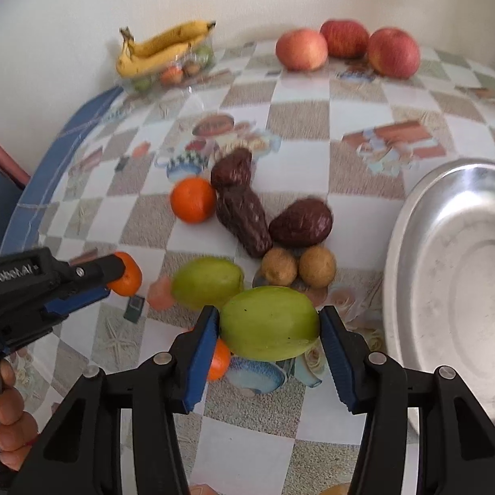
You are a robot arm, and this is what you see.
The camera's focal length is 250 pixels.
Query: If the robot must leave behind whichever item appears nearer the bottom of the photo, which of the green pear-like fruit at (266, 323) or the orange fruit at (192, 199) does it take?
Result: The orange fruit
Query: Would it be wrong to say the part of the metal bowl at (456, 232) is in the left half of the picture?
Result: Yes
